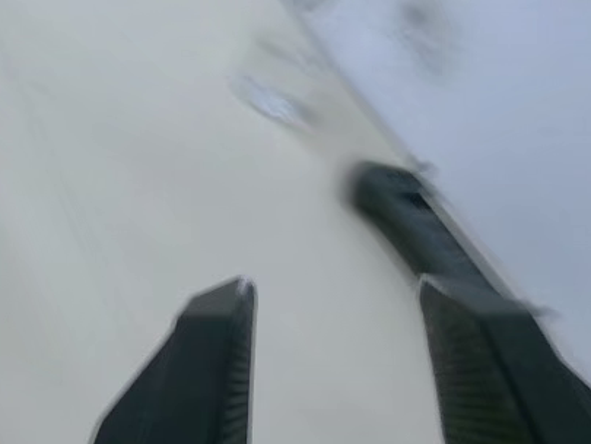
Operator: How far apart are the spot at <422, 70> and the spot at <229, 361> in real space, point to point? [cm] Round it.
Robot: 61 cm
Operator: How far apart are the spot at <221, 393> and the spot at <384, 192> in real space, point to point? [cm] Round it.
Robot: 44 cm
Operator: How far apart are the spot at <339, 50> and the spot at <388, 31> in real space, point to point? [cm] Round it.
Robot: 8 cm
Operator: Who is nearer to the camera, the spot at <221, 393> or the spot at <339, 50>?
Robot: The spot at <221, 393>
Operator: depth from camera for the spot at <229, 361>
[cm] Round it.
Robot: 7 cm
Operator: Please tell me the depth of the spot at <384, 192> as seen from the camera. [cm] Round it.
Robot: 49 cm
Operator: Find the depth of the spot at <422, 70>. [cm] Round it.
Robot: 63 cm
